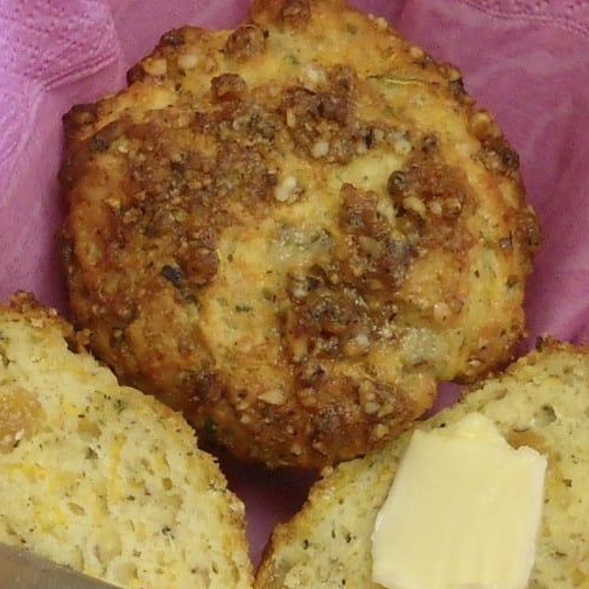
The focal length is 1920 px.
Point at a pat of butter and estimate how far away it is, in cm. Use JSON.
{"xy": [462, 525], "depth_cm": 29.6}
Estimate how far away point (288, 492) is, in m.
0.34
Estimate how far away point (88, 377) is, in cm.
31.2
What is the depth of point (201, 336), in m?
0.31
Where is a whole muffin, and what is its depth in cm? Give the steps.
Position in the image: (293, 232)
Edge pixels: (68, 139), (523, 325)
Apparent size = √((523 - 68)² + (325 - 139)²) = 492 px
Actual size ≈ 7.9 cm
Distance from the camera = focal length × actual size / apparent size = 1920 × 7.9 / 492 = 30.8 cm
